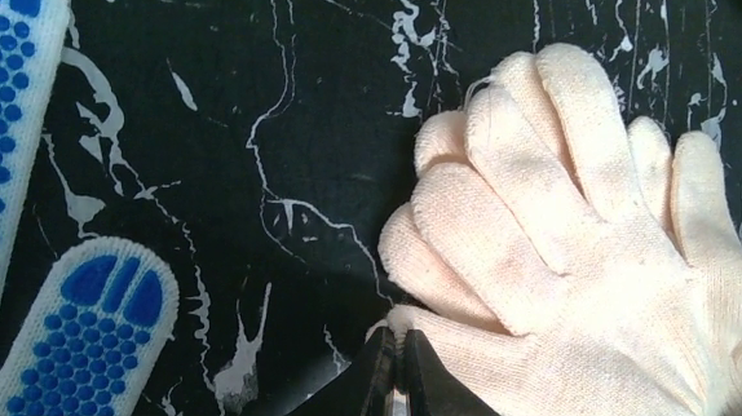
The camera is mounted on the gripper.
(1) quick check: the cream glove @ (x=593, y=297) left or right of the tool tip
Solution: Right
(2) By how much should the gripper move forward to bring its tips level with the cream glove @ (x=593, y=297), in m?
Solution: 0.029 m
